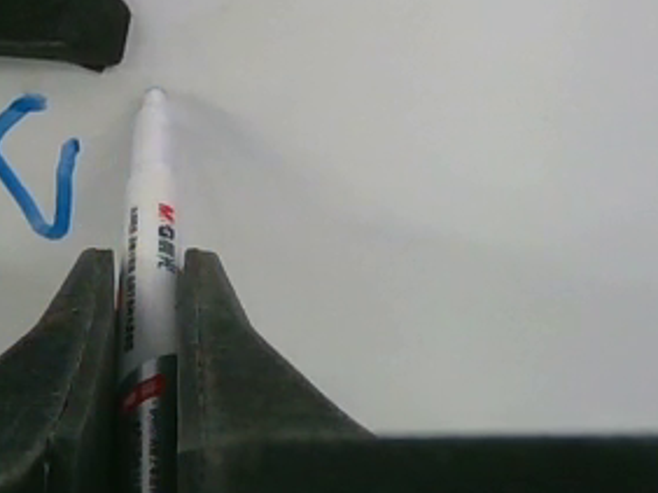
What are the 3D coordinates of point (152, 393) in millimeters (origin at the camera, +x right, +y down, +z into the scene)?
(-19, 15, 97)

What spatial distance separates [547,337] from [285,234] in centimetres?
8.2

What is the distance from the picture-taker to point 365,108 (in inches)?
8.15

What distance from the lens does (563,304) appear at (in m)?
0.253

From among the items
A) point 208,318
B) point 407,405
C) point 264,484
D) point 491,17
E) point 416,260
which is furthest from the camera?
point 407,405

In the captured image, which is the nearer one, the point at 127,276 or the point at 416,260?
the point at 127,276

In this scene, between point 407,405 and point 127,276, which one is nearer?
point 127,276

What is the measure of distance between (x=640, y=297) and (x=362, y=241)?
0.083 metres

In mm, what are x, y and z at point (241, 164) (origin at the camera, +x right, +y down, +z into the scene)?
(-20, -18, 204)

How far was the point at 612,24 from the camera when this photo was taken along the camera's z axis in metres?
0.215

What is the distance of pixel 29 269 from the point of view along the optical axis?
203 mm

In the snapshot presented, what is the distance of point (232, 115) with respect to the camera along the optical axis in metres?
0.196

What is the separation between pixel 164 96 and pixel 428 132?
0.209 ft

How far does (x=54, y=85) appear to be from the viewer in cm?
18.5

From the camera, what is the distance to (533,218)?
0.776 feet

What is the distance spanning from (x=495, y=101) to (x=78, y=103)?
9.6 cm

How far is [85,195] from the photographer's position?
0.647ft

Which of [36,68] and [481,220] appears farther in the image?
[481,220]

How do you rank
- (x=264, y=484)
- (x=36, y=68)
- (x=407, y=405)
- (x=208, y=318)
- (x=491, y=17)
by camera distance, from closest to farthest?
(x=264, y=484) → (x=208, y=318) → (x=36, y=68) → (x=491, y=17) → (x=407, y=405)

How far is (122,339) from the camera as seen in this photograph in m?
0.109

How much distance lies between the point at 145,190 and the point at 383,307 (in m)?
0.098

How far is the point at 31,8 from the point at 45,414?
10.6 cm

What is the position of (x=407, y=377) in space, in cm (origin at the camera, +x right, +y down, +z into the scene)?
(2.0, 3.4, 24.9)
